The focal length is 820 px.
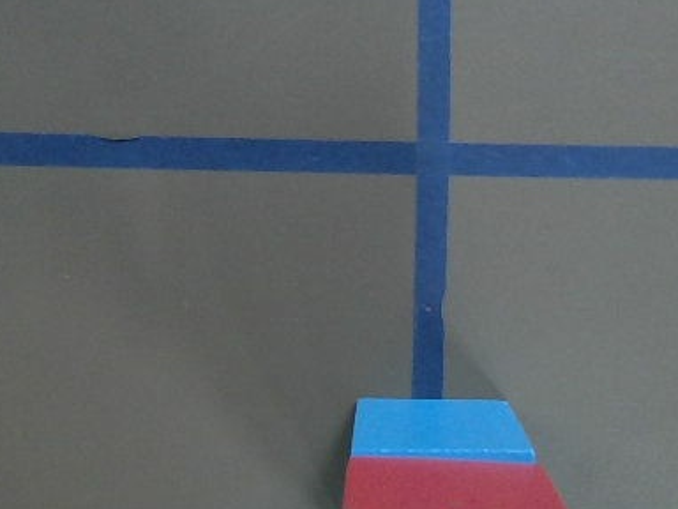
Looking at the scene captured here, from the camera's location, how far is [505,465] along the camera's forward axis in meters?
0.209

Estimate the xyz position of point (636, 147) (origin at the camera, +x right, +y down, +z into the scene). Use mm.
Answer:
(93, -34, 250)

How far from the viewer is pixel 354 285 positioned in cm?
26.1

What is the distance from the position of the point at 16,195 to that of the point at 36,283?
1.11 inches

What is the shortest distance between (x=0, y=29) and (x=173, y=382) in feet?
0.396

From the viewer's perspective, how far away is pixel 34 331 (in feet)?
0.884

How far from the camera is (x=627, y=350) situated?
0.844 ft

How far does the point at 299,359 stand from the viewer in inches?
10.42

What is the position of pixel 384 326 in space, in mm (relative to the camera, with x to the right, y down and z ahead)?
(14, 23, 262)

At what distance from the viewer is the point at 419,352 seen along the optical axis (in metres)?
0.262

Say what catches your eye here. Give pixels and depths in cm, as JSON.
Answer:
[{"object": "red cube", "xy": [456, 501], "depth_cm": 19.1}, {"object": "light blue cube", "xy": [442, 430], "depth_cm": 23.1}]

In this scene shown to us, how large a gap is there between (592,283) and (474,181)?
50 mm

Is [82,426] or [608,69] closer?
[608,69]

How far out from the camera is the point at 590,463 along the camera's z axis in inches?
10.31

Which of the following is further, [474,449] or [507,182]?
[507,182]

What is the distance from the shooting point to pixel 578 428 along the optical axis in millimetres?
261

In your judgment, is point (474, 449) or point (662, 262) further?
point (662, 262)

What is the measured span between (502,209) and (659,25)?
74 millimetres
